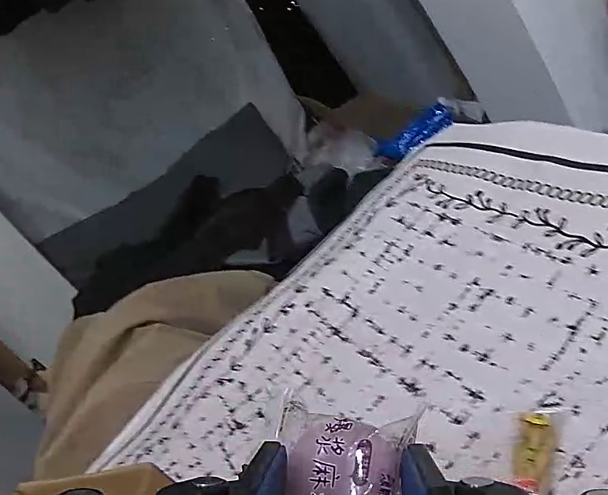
* **estimated 3D distance, the surface at (x=436, y=213) to the surface at (x=459, y=74):** 0.97m
* **the surface at (x=436, y=213) distance from lens:** 0.46m
* **true distance the surface at (x=139, y=82) to the surface at (x=358, y=242):** 1.54m
* **which nearer the surface at (x=582, y=111) or the surface at (x=98, y=298):** the surface at (x=582, y=111)
* **Euclidean the surface at (x=98, y=298)–the surface at (x=582, y=111):** 1.38m
* **the surface at (x=358, y=242) depth estimate:** 0.50m
* **the surface at (x=459, y=74) range from camera:** 1.31m
* **sensor-to-surface at (x=58, y=286) distance:** 1.76m
